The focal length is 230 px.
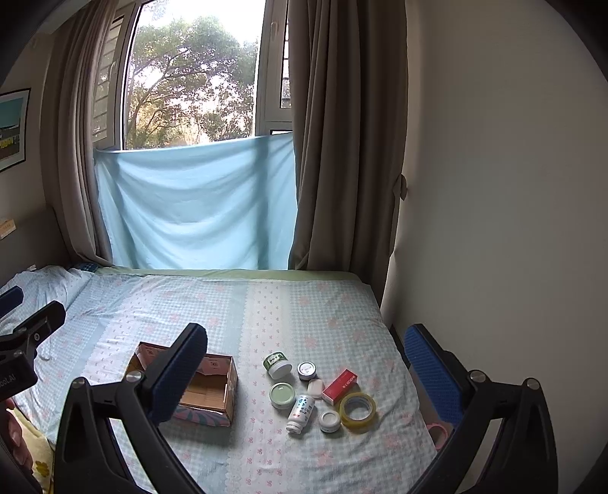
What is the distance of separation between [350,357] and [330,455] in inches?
12.96

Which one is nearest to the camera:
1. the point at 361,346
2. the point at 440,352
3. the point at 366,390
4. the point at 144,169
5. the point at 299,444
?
the point at 440,352

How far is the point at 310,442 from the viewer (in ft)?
1.436

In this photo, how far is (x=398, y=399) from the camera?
1.744 feet

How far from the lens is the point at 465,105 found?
462mm

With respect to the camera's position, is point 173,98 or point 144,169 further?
point 144,169

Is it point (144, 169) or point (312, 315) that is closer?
point (312, 315)

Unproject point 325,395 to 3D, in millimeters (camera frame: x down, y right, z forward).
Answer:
(356, 56, 539)

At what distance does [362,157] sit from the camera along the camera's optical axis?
0.902m

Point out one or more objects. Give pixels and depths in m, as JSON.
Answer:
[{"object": "red box", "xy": [339, 386], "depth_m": 0.557}, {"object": "wall", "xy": [493, 228], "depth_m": 0.453}, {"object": "white eraser-like block", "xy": [315, 388], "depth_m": 0.577}, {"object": "small tin", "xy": [306, 371], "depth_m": 0.607}, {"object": "empty cardboard box", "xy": [212, 391], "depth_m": 0.548}, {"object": "pink tape roll", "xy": [436, 431], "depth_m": 0.495}]

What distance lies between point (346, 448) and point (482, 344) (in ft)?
1.465

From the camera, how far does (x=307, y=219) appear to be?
39.68 inches

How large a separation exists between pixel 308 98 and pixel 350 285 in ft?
2.687

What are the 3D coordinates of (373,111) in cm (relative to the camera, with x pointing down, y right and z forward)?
(-61.3, 28.6, 78.4)

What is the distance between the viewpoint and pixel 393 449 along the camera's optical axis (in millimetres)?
400

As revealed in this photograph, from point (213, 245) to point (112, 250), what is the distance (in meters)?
0.816

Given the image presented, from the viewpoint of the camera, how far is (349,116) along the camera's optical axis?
0.795m

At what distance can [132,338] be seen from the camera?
0.658m
